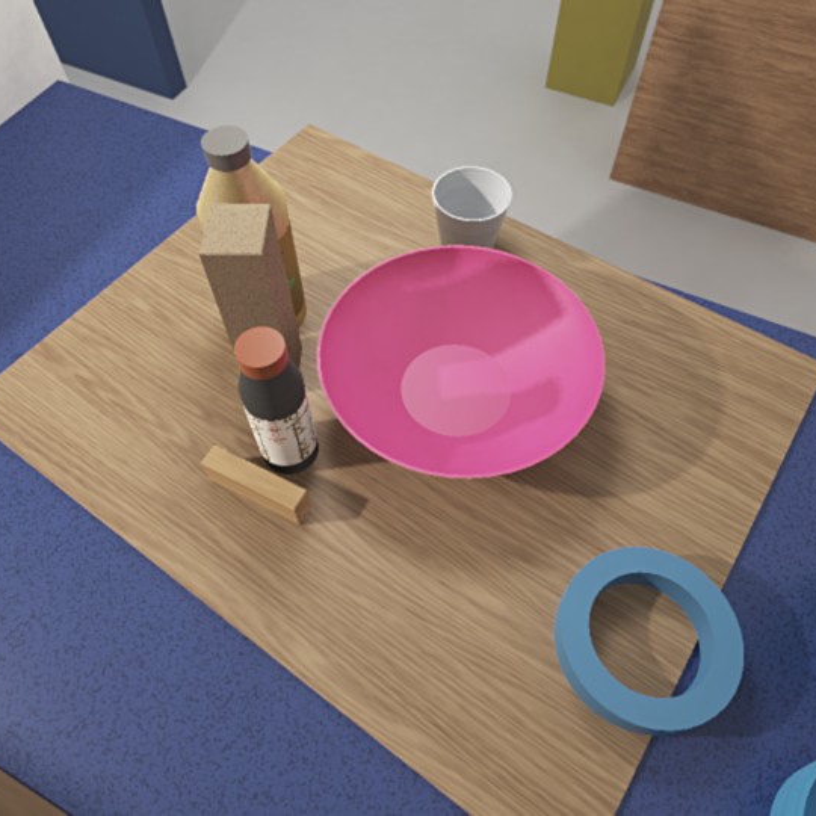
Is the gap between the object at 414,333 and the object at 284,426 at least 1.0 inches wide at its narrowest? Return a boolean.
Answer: False
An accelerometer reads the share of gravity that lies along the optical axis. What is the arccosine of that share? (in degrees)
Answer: 32 deg
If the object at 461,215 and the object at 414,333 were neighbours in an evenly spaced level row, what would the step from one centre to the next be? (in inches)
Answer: 6.3 inches
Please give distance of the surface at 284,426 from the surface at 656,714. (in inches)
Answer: 11.2 inches
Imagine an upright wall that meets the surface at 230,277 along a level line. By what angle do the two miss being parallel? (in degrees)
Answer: 0 deg
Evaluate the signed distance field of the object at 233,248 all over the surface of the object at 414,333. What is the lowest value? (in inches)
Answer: 0.9 inches
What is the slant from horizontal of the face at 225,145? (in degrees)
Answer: 1 deg
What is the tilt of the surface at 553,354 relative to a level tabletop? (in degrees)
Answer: 39 deg
